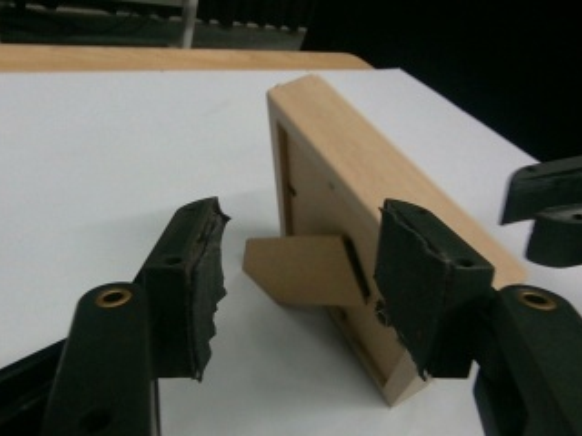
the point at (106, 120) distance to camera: 29.9 cm
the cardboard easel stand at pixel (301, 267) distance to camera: 19.9 cm
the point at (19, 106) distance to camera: 27.8 cm
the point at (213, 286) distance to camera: 9.0 cm
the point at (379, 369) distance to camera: 20.9 cm
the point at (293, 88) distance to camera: 17.4 cm
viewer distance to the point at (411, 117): 50.6 cm
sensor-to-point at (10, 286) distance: 18.1 cm
